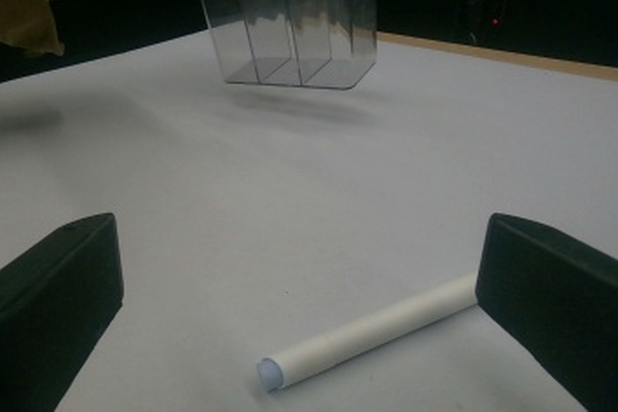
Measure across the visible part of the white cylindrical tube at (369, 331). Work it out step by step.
True size: about 1.1 cm
Edges: (364, 319), (375, 346)
Size in the image = sqrt((375 - 364)^2 + (346 - 319)^2) = 29 px
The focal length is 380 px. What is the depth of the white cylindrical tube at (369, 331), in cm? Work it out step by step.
Depth = focal length * true size / size in the image = 380 * 1.1 / 29 = 14.4 cm
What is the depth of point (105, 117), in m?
0.38
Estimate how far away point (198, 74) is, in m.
0.47
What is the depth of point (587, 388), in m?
0.07
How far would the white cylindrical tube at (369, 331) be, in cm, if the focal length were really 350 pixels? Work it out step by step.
Depth = focal length * true size / size in the image = 350 * 1.1 / 29 = 13.3 cm
